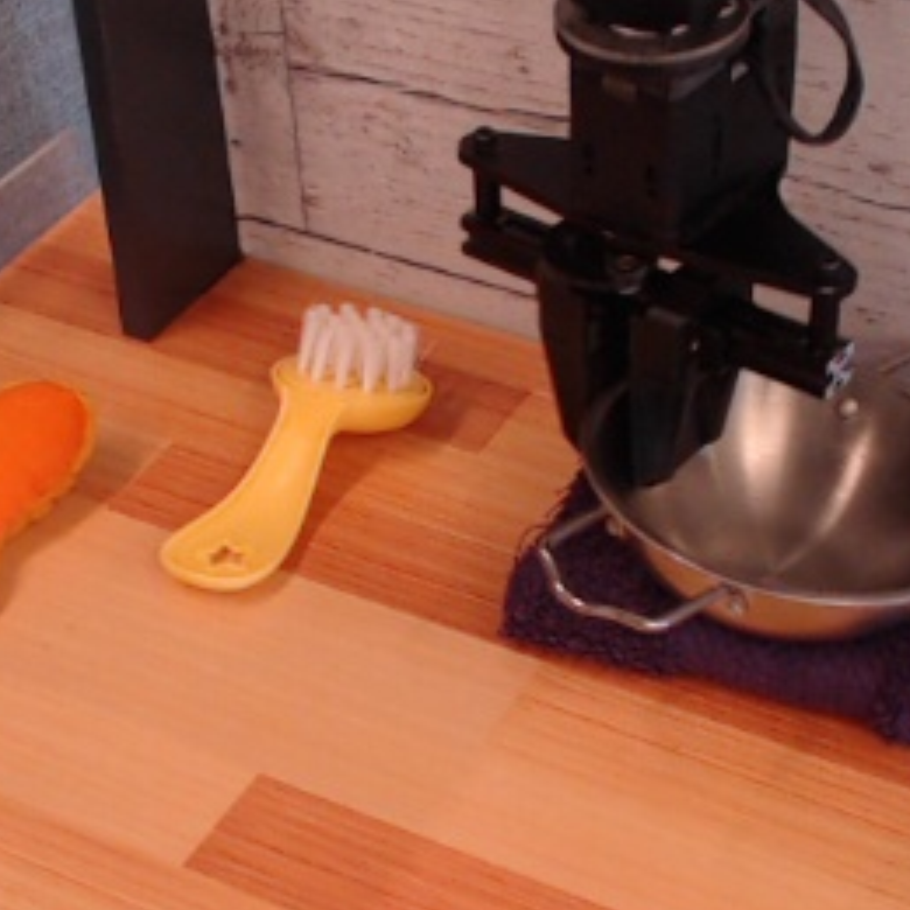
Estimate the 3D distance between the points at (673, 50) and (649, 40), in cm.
0.6
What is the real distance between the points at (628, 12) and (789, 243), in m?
0.061
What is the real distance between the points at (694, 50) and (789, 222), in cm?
5.1
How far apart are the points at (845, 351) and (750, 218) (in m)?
0.035
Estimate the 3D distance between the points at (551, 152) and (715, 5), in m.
0.066
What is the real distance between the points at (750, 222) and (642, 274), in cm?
3.0
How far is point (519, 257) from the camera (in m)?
0.490
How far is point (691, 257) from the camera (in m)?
0.450
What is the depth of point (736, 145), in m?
0.454
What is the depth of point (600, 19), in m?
0.424
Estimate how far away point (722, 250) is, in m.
0.449
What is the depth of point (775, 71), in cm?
45.4
